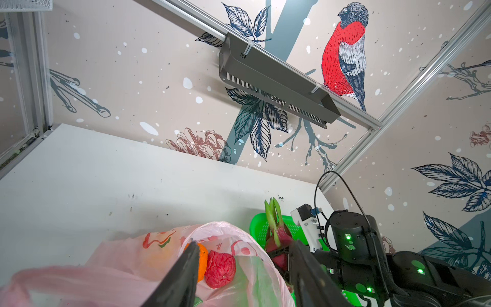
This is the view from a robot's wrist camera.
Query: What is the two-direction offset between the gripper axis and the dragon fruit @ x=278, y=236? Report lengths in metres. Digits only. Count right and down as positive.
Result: 0.08, 0.27
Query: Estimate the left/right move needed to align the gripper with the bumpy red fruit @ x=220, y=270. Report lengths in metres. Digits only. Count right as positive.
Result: -0.05
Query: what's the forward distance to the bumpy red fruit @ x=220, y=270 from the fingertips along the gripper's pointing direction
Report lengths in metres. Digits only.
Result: 0.15
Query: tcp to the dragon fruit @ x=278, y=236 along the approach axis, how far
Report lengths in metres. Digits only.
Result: 0.22
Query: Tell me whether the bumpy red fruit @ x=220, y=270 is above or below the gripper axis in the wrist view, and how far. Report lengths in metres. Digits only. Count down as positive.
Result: 0.28
